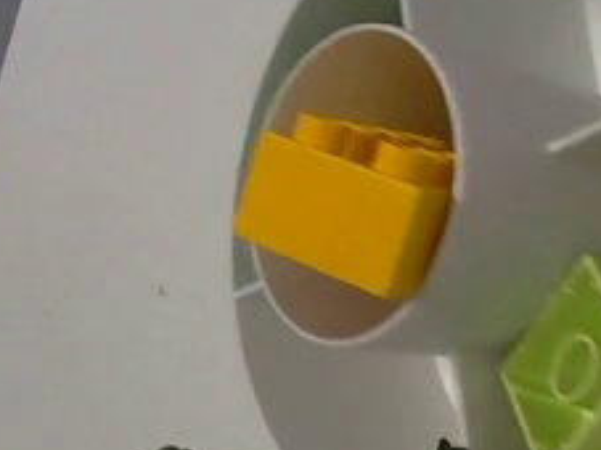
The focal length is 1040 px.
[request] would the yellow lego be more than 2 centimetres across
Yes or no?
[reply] yes
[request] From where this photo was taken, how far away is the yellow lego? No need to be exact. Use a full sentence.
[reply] From the lens, the yellow lego is about 17 centimetres away.
